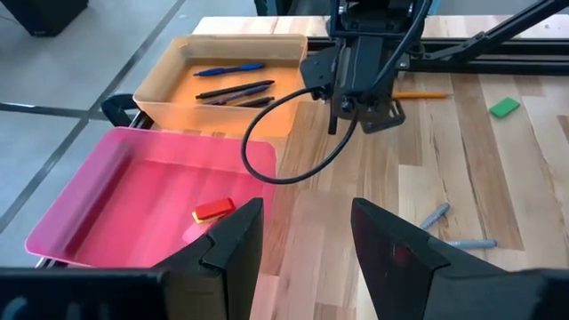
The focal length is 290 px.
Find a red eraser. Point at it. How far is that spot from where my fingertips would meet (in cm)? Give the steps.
Where the fingertips would meet: pixel (313, 212), depth ≈ 11.0 cm
Red eraser: pixel (213, 211), depth ≈ 36.6 cm
Forward = object depth - fingertip depth = 36.6 - 11.0 = 25.6 cm
Right of the fingertips ≈ -10.2 cm
Down from the fingertips ≈ 4.3 cm
Straight-line distance = sqrt(forward^2 + right^2 + down^2) = sqrt(25.6^2 + (-10.2)^2 + 4.3^2) = 27.9 cm
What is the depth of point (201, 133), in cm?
47.3
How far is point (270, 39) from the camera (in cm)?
52.3
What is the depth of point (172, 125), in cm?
48.1
